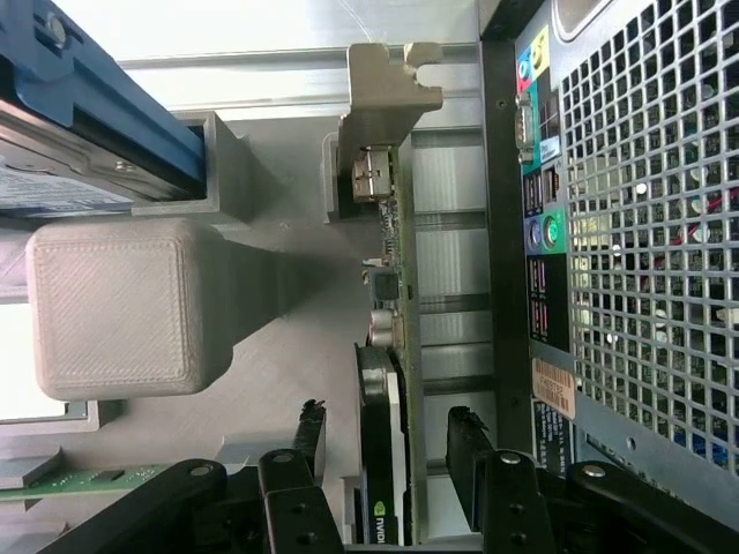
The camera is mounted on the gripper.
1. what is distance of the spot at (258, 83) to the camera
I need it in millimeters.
around 213 mm
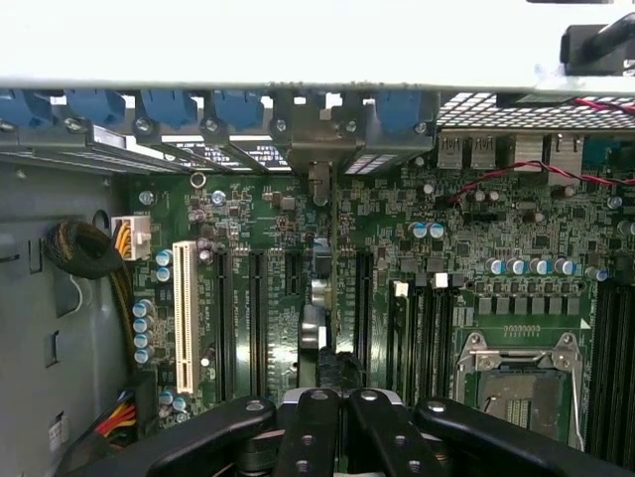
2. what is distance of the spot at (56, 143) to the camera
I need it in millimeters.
around 115 mm
